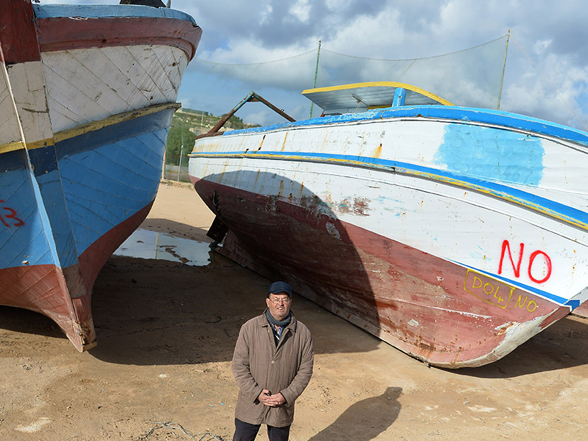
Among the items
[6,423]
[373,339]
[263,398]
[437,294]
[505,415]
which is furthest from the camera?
[373,339]

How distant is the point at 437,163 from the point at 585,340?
12.7ft

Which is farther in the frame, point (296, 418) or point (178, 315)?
point (178, 315)

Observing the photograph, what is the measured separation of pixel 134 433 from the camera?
3.18m

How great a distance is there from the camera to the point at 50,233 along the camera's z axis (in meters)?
3.88

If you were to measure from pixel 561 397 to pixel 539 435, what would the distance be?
1.04m

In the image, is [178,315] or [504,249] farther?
[178,315]

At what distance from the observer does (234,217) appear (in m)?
7.98

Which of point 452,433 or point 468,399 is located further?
point 468,399

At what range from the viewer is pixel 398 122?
4842mm

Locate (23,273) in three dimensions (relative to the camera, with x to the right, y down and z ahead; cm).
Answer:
(-217, 44, 409)

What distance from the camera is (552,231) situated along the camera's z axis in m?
3.92

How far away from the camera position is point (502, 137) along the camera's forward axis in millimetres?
4163

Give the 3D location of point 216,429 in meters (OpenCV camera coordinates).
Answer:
(-0.53, 1.44, 3.30)

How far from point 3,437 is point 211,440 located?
1.23 meters

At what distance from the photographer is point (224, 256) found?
986 centimetres

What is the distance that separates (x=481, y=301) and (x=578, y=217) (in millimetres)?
1113

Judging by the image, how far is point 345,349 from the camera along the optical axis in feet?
16.9

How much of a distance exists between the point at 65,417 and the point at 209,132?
7.79 m

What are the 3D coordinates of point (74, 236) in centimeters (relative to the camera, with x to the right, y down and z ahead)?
(-175, 13, 405)

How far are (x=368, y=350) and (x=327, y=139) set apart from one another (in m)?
2.46

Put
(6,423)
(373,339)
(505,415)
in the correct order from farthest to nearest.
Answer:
(373,339) > (505,415) > (6,423)

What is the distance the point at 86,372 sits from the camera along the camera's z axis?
4074 millimetres
